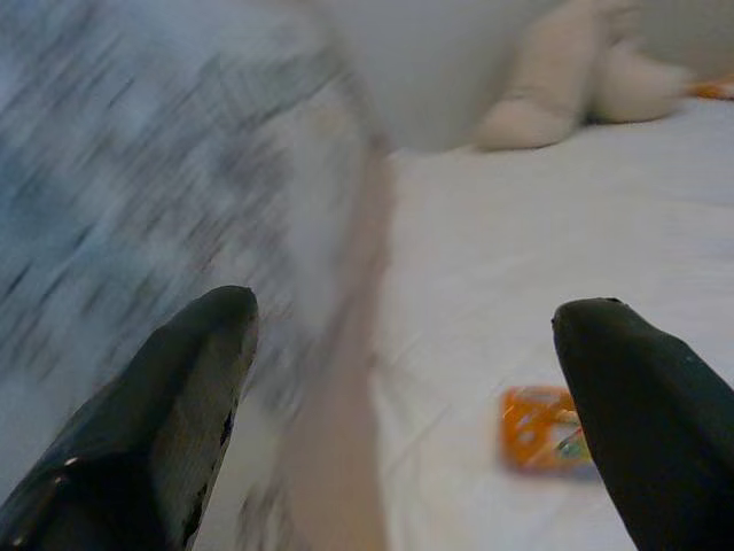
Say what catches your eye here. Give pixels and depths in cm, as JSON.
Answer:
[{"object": "bottle", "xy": [539, 432], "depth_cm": 31.6}]

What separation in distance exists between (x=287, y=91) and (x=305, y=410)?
0.393 m

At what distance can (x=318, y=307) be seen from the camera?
1.372 feet

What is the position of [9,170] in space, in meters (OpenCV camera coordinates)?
(-0.126, -0.036, 0.161)

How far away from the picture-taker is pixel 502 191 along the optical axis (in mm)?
845

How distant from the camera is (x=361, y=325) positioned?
0.527 meters

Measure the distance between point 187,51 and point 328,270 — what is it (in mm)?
233

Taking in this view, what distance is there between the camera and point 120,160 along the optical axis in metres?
0.218

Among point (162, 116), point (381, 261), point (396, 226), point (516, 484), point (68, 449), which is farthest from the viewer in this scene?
point (396, 226)

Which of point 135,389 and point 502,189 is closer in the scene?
point 135,389

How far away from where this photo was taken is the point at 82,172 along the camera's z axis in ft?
0.630

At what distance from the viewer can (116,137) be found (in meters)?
0.222

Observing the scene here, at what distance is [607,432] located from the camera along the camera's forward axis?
8.1 cm

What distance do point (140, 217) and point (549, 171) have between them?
2.686ft

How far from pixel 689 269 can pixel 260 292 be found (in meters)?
0.473

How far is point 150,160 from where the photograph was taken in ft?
0.789

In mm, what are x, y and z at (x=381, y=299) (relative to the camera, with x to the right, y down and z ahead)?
(13, 31, 589)

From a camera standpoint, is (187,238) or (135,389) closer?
(135,389)
